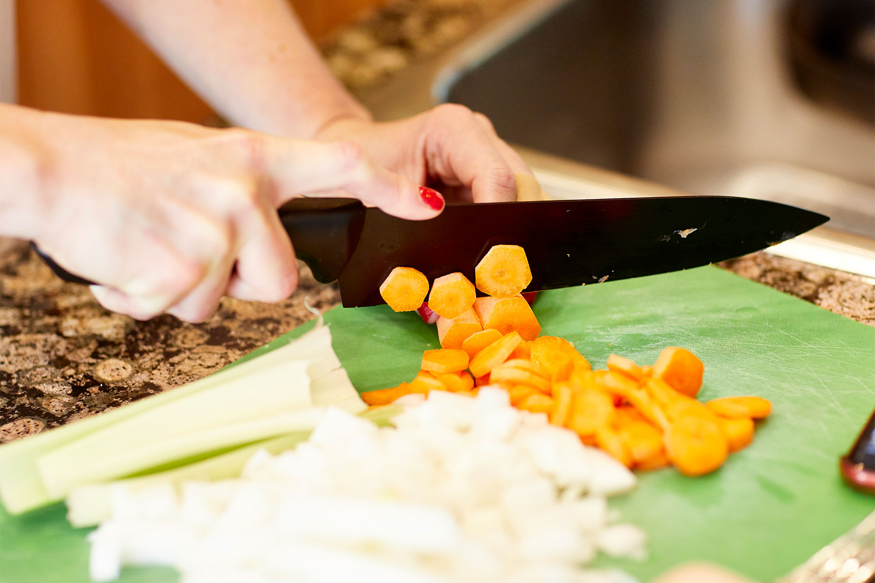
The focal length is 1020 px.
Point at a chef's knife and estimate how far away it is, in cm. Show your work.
Location: (537, 233)
Edge pixels: (53, 263), (825, 221)
Apparent size = sqrt((825 - 53)^2 + (263 - 221)^2) = 773 px
Real size ≈ 32.2 cm
Depth = focal length * real size / apparent size = 1020 * 32.2 / 773 = 42.5 cm
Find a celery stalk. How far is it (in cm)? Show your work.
Location: (204, 469)
Edge pixels: (68, 511), (308, 434)
Apparent size = sqrt((308 - 68)^2 + (511 - 434)^2) = 252 px
Real size ≈ 8.9 cm
Depth = focal length * real size / apparent size = 1020 * 8.9 / 252 = 36.0 cm
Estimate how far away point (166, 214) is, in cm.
34.5
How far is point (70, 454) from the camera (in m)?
0.359
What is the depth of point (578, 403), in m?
0.380
